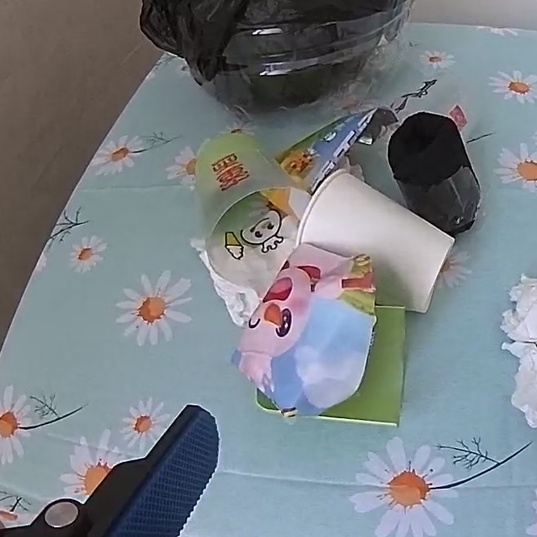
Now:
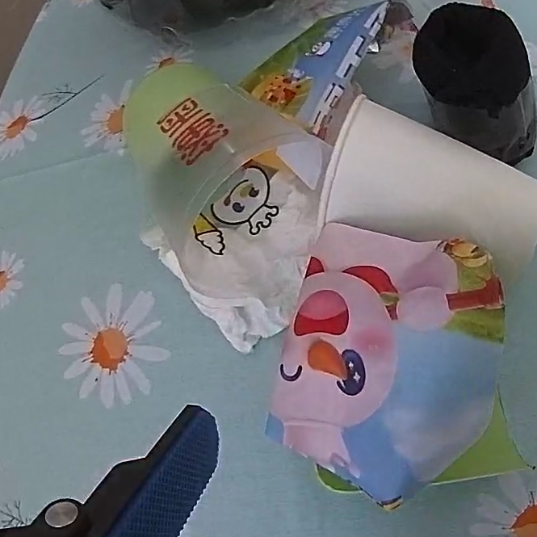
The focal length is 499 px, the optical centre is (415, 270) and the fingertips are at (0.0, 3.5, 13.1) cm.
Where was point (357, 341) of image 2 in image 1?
[291, 303]
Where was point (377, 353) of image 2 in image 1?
[299, 311]
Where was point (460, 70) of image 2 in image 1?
[408, 157]
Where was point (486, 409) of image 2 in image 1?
[360, 361]
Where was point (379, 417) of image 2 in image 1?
[292, 351]
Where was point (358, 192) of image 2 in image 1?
[322, 228]
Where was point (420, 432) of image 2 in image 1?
[315, 363]
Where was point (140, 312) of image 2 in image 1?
[179, 291]
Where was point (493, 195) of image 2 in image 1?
[411, 243]
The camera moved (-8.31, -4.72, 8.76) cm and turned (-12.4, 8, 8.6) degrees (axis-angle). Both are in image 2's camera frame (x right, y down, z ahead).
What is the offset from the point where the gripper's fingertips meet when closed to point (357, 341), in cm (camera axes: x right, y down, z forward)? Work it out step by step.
Same point in image 1: (291, 303)
Lens distortion: small
Without the rotation = (291, 303) rotated by (12.4, -8, -8.6) degrees = (211, 218)
Disparity in x = 211 − 357 = -146 px
Pixels from centre = 211 − 415 = -204 px
Depth = (focal length × move right − pixels from centre × move ahead) / disparity = (499 × (-8.31) − (-204) × 8.76) / (-146) = (-4146.69 − (-1787.04)) / (-146) = -2359.65 / (-146) = 16.2 cm
Right of the camera = (x − centre x) × depth / focal length = (357 − 415) × 16.2 / 499 = -1.9 cm
Down from the camera = (y − centre y) × depth / focal length = (341 − 270) × 16.2 / 499 = 2.3 cm
From the fingertips = (right, down, depth) − fingertips = (-1.9, 2.3, 16.2) − (0.0, 3.5, 13.1) = (-1.9, -1.2, 3.1) cm
If I closed now, would that point be between the fingertips? no
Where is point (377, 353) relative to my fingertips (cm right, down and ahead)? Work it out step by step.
Same point in image 1: (299, 311)
Lens distortion: small
Without the rotation = (299, 311) rotated by (12.4, -8, -8.6) degrees = (222, 225)
Disparity in x = 222 − 377 = -155 px
Pixels from centre = 222 − 415 = -193 px
Depth = (focal length × move right − pixels from centre × move ahead) / disparity = (499 × (-8.31) − (-193) × 8.76) / (-155) = (-4146.69 − (-1690.68)) / (-155) = -2456.01 / (-155) = 15.8 cm
Right of the camera = (x − centre x) × depth / focal length = (377 − 415) × 15.8 / 499 = -1.2 cm
Down from the camera = (y − centre y) × depth / focal length = (353 − 270) × 15.8 / 499 = 2.6 cm
From the fingertips = (right, down, depth) − fingertips = (-1.2, 2.6, 15.8) − (0.0, 3.5, 13.1) = (-1.2, -0.9, 2.7) cm
If I closed now, would that point be between the fingertips? no
